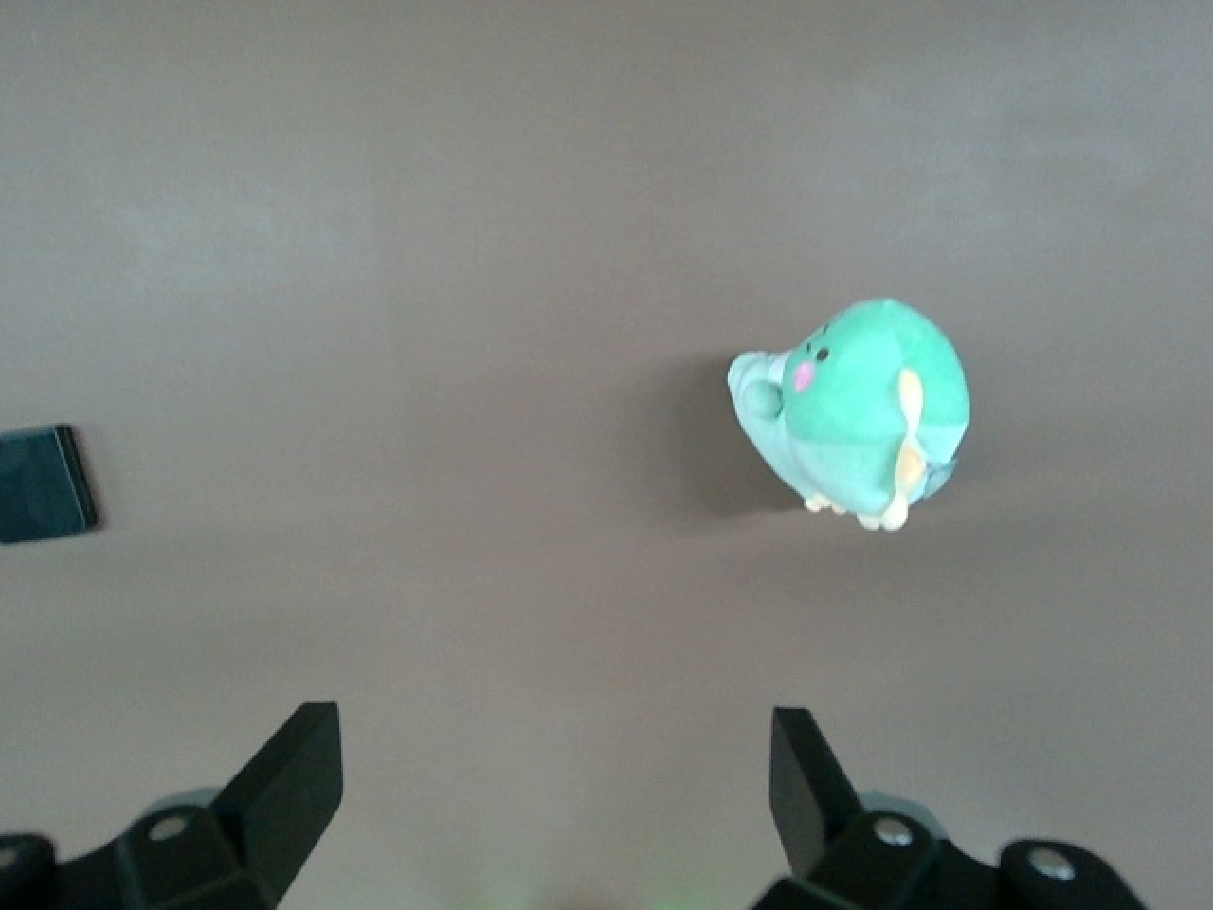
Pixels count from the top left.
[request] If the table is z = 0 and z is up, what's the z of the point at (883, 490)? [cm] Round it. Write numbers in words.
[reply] Seventeen centimetres
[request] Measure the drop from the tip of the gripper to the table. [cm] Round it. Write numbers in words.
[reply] Forty-two centimetres
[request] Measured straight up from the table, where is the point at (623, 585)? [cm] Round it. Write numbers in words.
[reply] Zero centimetres
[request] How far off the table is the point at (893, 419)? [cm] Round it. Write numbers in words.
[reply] Eighteen centimetres
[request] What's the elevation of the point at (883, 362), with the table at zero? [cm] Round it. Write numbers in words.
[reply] Seventeen centimetres
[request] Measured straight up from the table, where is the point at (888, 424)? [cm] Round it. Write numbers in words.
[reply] Eighteen centimetres
